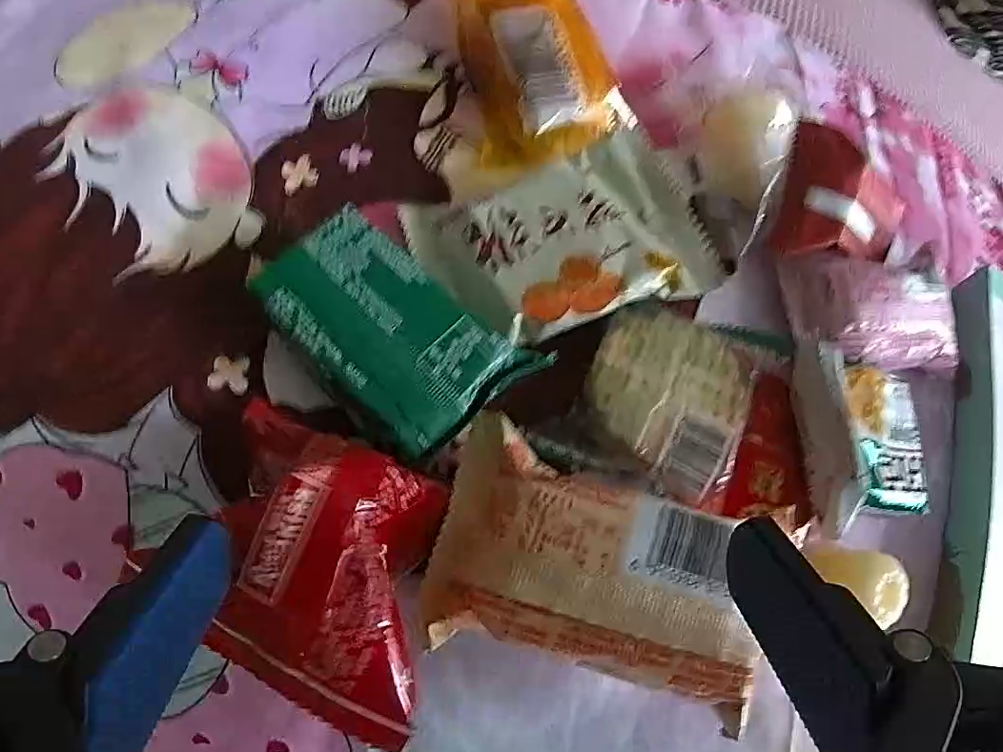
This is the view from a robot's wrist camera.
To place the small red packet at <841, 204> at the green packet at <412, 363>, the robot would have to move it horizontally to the left in the image.
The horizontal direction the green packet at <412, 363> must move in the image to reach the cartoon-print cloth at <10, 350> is left.
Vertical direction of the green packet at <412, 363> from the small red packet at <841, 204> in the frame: down
